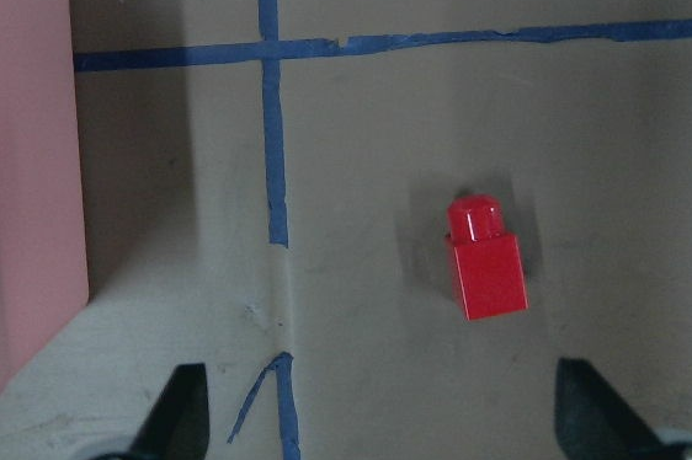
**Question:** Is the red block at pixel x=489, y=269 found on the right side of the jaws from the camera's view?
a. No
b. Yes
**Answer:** b

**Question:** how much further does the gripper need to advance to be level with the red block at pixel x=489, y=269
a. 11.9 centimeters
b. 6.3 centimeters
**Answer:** a

